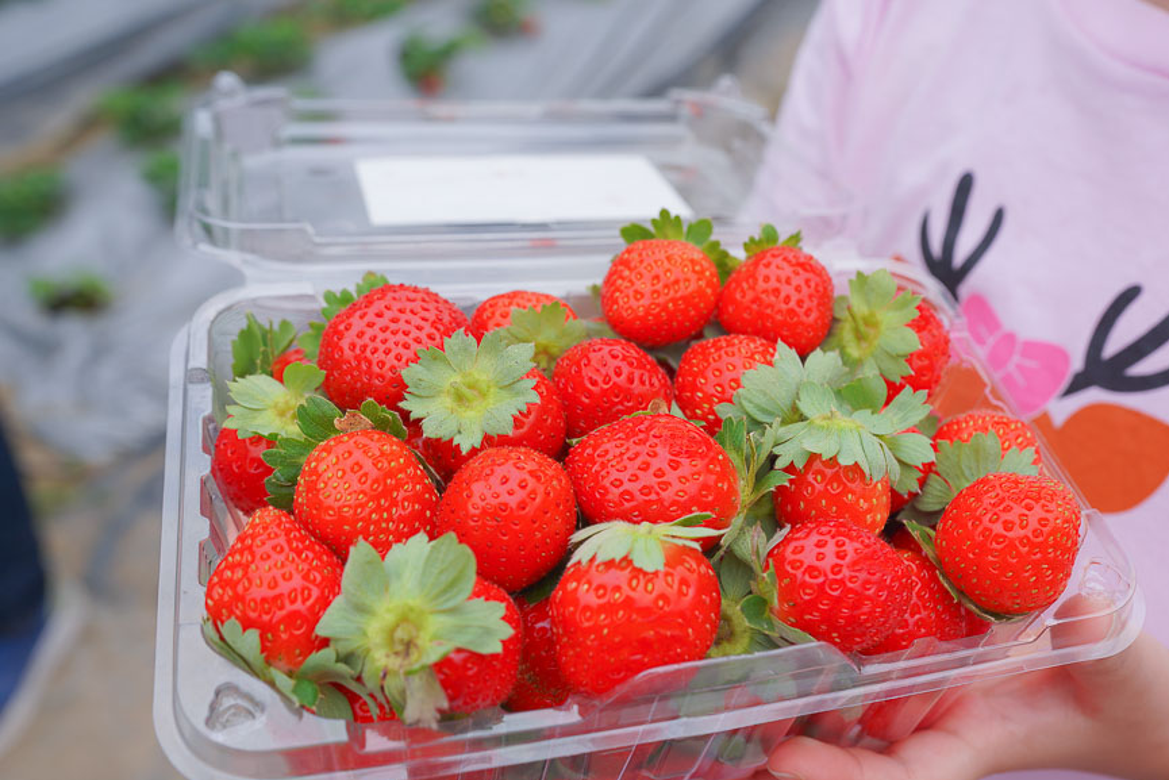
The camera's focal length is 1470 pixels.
<question>How much distance separates the camera from the plastic container at (587, 727)?
A) 10.1 inches B) 19.0 inches</question>
<answer>A) 10.1 inches</answer>
<question>I'm trying to figure out if the white paper label in container at (512, 189) or the strawberry at (425, 629) is closer to the camera. Which?
A) the white paper label in container B) the strawberry</question>
<answer>B) the strawberry</answer>
<question>How much more distant from the viewpoint is the surface at (1045, 709) than the surface at (265, 638)?
A) 2.5 inches B) 3.5 inches</question>
<answer>A) 2.5 inches</answer>
<question>Between the plastic container at (587, 727) and the white paper label in container at (512, 189), what's the distance?
A) 7.2 inches B) 13.5 inches</question>
<answer>A) 7.2 inches</answer>
